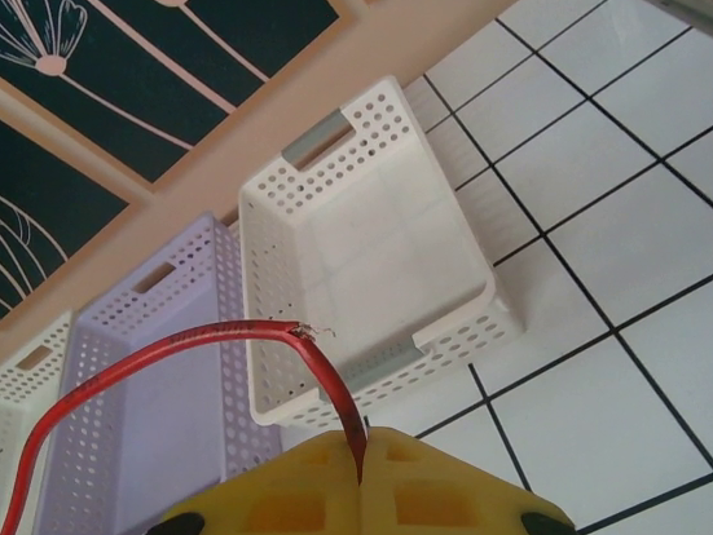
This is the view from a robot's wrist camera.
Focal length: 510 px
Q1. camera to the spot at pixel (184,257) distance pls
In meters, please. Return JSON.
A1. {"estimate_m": 0.619}

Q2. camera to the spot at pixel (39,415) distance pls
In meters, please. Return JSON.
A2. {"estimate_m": 0.760}

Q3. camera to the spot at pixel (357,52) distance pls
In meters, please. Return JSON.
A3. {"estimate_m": 0.596}

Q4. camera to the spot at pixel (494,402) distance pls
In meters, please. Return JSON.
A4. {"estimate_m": 0.370}

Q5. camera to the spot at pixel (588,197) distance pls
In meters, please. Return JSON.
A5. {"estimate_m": 0.408}

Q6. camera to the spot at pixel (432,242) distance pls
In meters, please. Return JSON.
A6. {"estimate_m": 0.473}

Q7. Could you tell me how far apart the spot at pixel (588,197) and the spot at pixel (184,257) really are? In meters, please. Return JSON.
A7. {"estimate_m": 0.449}

